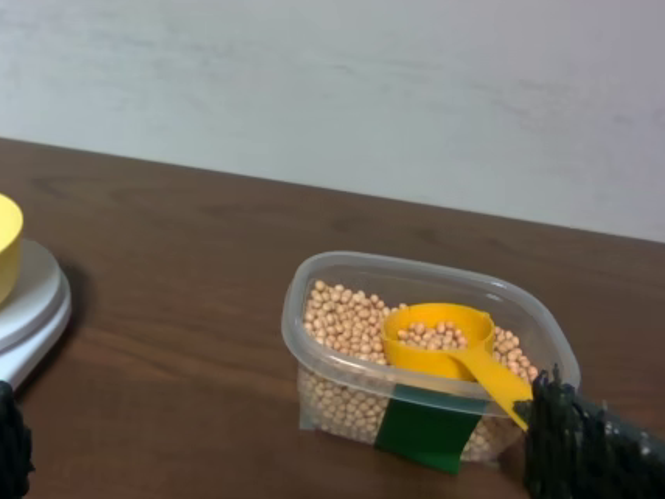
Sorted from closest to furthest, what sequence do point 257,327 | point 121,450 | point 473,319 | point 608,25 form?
point 121,450
point 473,319
point 257,327
point 608,25

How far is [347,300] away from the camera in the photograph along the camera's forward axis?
0.330 m

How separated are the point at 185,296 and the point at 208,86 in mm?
283

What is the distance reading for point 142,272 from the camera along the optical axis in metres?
0.414

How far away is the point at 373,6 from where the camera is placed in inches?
20.56

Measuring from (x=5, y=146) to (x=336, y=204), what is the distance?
0.435 m

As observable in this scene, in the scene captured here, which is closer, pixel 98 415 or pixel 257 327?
pixel 98 415

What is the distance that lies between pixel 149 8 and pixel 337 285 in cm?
39.7

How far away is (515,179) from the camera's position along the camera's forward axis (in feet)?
1.976

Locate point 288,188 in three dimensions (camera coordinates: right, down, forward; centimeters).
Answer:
(-5.4, -7.2, 60.4)

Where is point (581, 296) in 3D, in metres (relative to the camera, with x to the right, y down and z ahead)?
(0.222, 0.042, 0.484)

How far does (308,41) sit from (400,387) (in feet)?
1.344

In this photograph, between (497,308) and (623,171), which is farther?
(623,171)

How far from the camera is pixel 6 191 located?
504 millimetres

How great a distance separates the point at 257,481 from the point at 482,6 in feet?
1.577

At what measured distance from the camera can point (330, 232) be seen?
52.2cm

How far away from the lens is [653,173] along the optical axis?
59.2 centimetres

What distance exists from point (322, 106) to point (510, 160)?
218 mm

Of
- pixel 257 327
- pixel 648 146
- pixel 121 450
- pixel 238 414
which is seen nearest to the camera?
pixel 121 450

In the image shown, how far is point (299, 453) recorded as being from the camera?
28.7 cm

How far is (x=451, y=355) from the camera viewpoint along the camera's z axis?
28.3 centimetres

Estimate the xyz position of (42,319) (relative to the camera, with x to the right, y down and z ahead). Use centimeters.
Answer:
(-18.7, 4.5, 30.3)

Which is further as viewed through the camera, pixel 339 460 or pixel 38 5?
pixel 38 5
